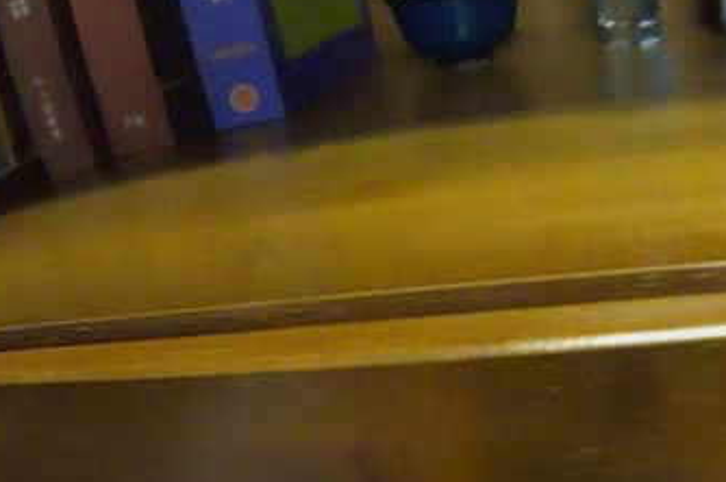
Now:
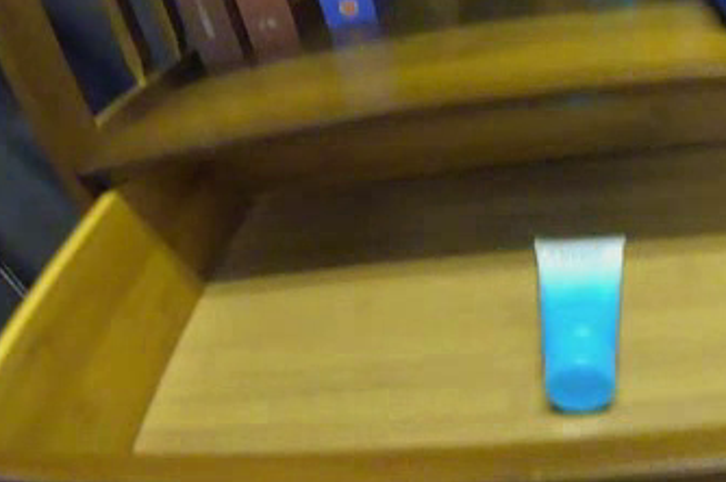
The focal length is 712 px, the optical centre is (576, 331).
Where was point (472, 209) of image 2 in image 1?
hidden
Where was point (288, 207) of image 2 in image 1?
hidden
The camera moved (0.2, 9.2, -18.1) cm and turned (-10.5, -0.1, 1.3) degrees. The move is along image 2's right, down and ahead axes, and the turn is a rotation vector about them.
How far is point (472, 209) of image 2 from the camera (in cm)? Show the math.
In image 1: hidden, so can't triangulate
Depth ≈ 44.7 cm
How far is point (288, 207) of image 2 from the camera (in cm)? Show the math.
In image 1: hidden, so can't triangulate
Depth ≈ 48.2 cm
